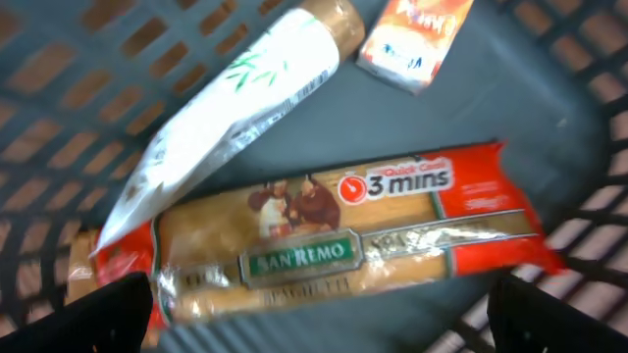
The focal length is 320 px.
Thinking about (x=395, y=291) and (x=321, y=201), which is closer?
(x=321, y=201)

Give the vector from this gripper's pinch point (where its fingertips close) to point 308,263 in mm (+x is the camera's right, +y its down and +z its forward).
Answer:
(-3, 20, 105)

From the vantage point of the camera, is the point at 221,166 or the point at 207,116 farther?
the point at 221,166

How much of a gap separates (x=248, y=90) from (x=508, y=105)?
0.621 feet

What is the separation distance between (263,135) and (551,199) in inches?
8.49

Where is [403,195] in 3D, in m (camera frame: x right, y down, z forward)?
(0.055, 0.011, 0.198)

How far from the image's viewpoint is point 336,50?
8.16 inches

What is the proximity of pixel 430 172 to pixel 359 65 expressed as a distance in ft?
0.317

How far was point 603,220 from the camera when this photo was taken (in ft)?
0.626

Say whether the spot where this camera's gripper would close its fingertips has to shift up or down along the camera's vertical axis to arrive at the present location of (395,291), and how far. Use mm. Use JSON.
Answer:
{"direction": "down", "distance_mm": 49}

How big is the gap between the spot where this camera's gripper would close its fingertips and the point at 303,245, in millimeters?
107

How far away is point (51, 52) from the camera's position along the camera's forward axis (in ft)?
0.422

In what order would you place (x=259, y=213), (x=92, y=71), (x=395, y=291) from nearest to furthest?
(x=92, y=71), (x=259, y=213), (x=395, y=291)

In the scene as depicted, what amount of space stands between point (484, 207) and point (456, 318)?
8.6 cm

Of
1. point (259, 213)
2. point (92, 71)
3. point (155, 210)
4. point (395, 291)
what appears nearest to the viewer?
point (92, 71)

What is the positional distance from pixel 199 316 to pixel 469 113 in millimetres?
235

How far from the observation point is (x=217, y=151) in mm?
199

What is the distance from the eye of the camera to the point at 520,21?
22.6cm

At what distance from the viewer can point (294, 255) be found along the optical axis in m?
0.201

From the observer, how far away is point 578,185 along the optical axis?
0.734ft

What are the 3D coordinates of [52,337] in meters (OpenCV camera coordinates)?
(-0.053, 0.032, 0.063)

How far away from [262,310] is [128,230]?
9.4 centimetres

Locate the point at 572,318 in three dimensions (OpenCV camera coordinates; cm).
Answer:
(5.1, 2.8, 6.2)

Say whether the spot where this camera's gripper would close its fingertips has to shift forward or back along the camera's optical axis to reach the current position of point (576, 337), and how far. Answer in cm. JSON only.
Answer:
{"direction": "back", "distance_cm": 3.7}

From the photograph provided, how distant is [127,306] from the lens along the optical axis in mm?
85

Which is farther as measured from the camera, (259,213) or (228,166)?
(228,166)

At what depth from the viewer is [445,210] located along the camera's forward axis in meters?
0.194
